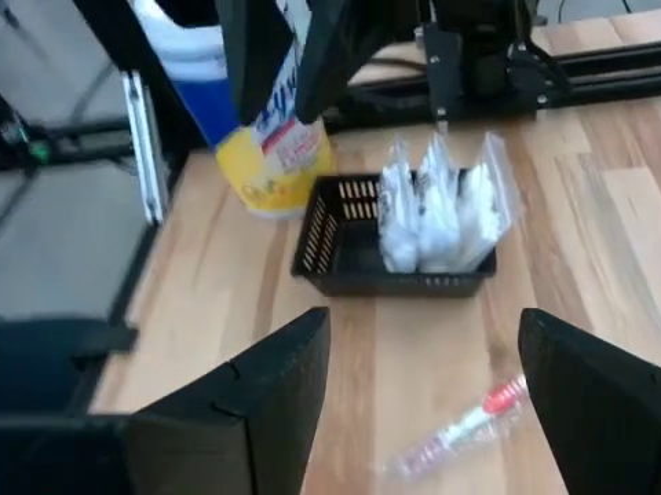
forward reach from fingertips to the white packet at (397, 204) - 0.238 m
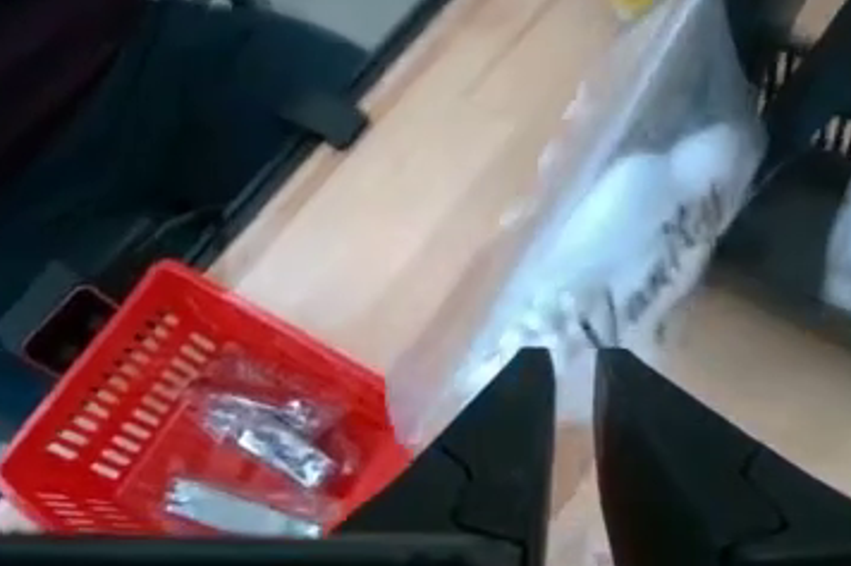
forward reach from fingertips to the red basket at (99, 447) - 0.197 m
